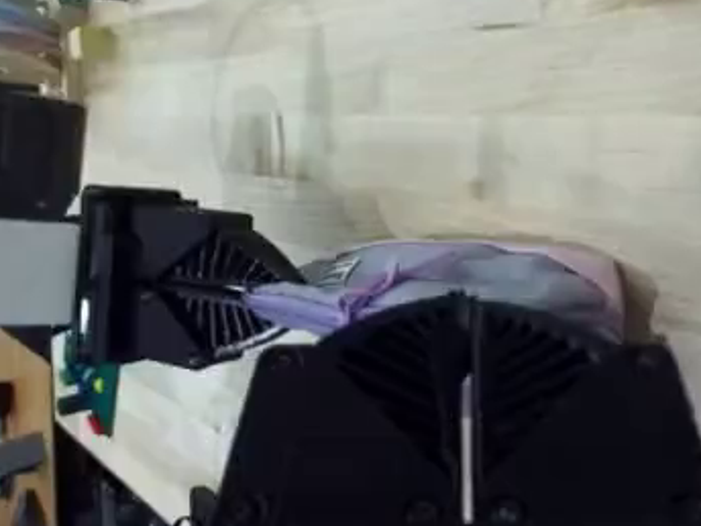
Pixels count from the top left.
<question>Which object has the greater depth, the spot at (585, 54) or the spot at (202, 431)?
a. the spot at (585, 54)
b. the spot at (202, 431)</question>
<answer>b</answer>
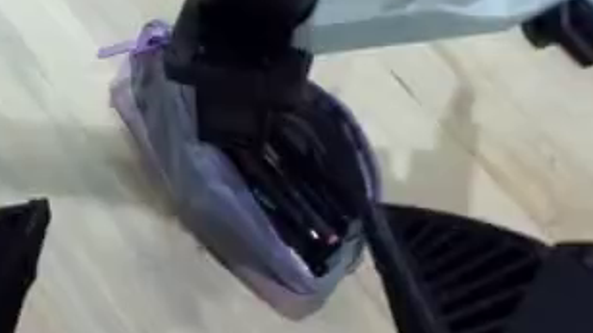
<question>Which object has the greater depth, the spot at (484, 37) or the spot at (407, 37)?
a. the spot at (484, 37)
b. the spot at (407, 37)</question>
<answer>a</answer>
